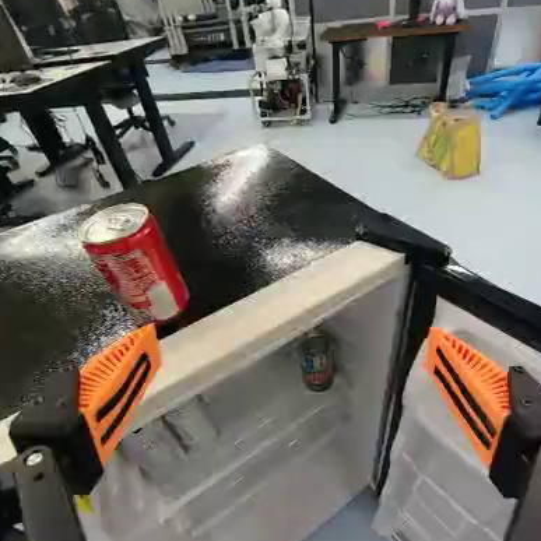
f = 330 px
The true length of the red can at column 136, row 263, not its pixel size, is 11 centimetres.
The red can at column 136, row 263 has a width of 5 centimetres.
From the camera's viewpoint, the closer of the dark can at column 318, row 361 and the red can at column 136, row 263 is the red can.
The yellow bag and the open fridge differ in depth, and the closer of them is the open fridge.
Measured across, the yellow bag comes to 35 centimetres.
